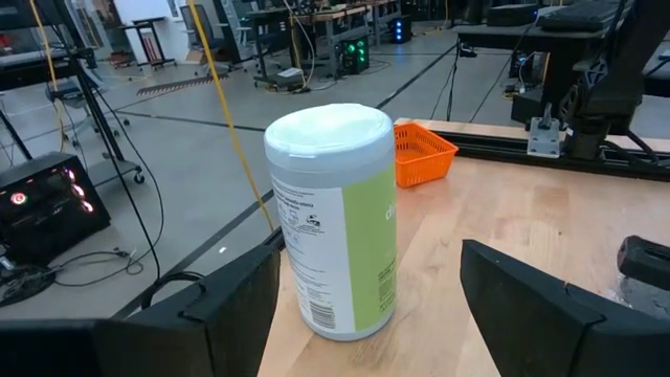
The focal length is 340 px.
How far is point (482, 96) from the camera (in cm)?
320.1
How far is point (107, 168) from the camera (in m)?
2.643
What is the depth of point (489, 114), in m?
2.819
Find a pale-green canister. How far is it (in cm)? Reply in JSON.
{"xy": [335, 226], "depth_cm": 26.6}
